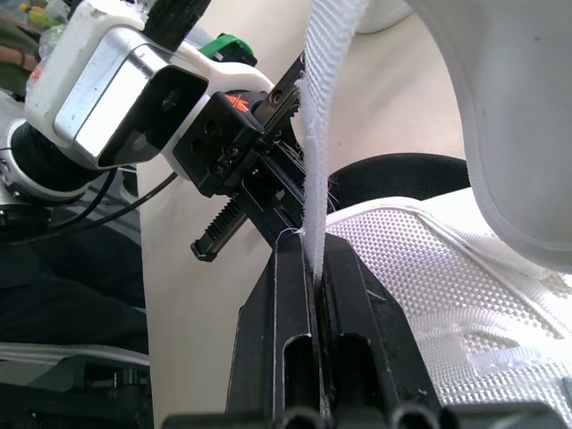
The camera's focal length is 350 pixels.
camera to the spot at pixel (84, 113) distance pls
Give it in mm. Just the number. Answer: 104
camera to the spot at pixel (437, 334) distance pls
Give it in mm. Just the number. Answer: 96
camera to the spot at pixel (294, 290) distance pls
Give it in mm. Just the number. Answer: 67
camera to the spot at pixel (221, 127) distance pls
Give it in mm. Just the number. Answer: 145
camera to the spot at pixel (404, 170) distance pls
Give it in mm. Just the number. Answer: 160
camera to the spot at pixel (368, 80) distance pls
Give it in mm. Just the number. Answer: 215
